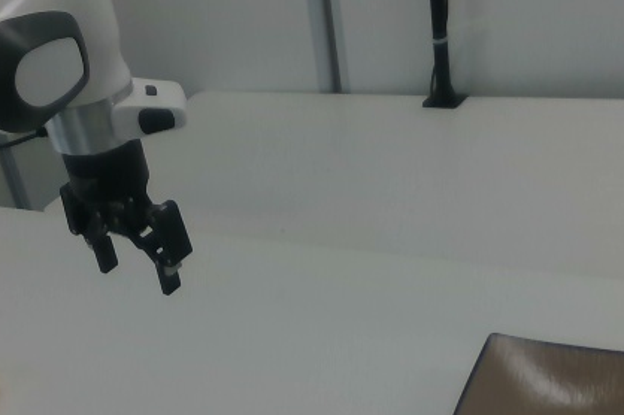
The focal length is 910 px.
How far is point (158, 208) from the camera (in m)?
0.853
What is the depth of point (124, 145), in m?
0.845
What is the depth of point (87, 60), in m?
0.766
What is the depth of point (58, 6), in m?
0.732
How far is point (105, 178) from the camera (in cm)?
83.7
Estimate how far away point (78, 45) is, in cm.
73.6
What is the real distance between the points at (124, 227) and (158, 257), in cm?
4.4
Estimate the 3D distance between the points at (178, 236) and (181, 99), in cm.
13.2
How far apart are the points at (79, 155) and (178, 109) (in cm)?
10.5
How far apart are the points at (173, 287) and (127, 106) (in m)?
0.194
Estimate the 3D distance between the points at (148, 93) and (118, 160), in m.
0.067
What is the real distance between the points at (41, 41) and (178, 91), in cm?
16.4
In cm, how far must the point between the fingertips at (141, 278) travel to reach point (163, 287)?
4.9
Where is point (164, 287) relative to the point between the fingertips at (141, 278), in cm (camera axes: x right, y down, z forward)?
2.9, 0.9, -4.1
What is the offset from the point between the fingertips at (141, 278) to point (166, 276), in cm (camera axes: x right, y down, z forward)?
3.1, -0.1, -4.5
